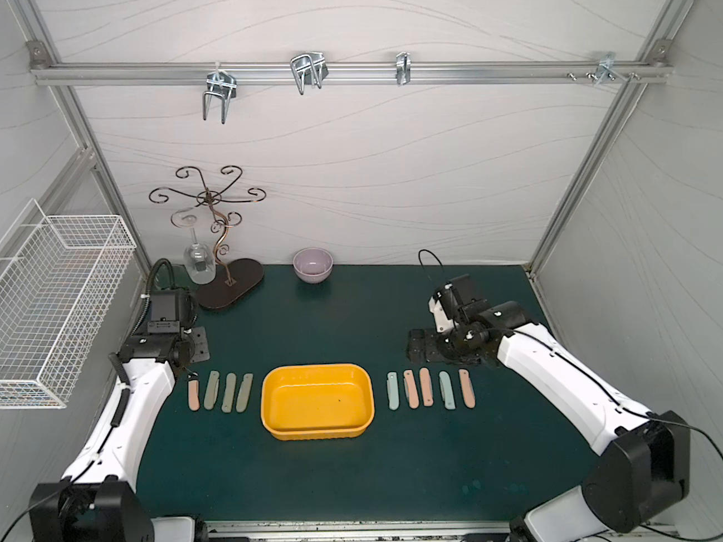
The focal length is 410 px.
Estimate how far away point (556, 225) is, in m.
1.13
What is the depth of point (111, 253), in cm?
74.1
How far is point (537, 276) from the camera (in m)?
1.28
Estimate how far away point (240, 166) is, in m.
1.01
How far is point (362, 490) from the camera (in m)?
0.84
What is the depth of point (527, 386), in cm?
56.0
